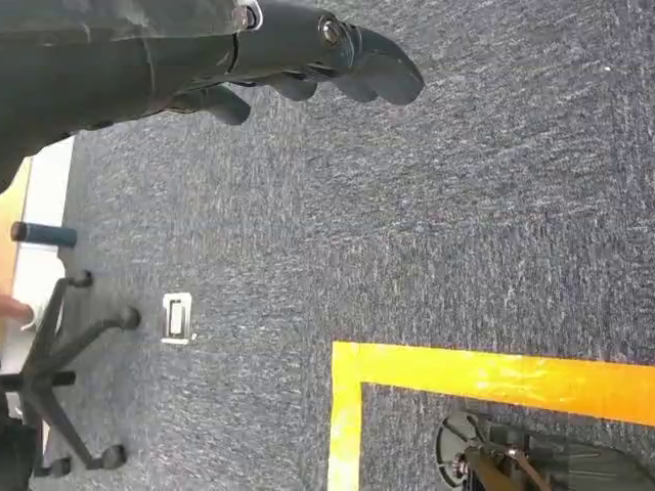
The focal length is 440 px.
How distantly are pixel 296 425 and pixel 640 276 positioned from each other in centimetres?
46.9

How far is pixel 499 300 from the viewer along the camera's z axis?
1.547ft

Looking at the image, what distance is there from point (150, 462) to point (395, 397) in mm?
625

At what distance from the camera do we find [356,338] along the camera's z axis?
58.3 cm

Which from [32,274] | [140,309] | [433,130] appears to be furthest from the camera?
[32,274]

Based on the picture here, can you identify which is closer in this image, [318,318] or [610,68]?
[610,68]

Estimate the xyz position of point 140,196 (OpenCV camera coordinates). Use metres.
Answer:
(-0.458, -0.119, 1.059)

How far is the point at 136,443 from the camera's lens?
0.931 m

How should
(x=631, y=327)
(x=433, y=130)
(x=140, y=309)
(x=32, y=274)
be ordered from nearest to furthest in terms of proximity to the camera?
(x=631, y=327) < (x=433, y=130) < (x=140, y=309) < (x=32, y=274)

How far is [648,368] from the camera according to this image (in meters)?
0.387

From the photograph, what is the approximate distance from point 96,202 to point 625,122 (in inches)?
48.66

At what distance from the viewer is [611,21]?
1.497ft

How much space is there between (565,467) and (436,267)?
0.232 meters

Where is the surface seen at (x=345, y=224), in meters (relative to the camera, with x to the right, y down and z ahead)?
(0.025, -0.030, 0.623)

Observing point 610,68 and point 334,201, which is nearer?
point 610,68

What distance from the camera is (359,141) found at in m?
0.626

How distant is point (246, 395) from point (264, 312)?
144mm

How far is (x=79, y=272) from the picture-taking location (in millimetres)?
1217

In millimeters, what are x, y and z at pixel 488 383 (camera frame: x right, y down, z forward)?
(170, 145, 466)

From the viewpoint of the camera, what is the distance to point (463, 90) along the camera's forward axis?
1.772 ft

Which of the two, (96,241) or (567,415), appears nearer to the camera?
(567,415)

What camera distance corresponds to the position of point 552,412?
42.4 cm

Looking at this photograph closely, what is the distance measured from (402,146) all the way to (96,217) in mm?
983
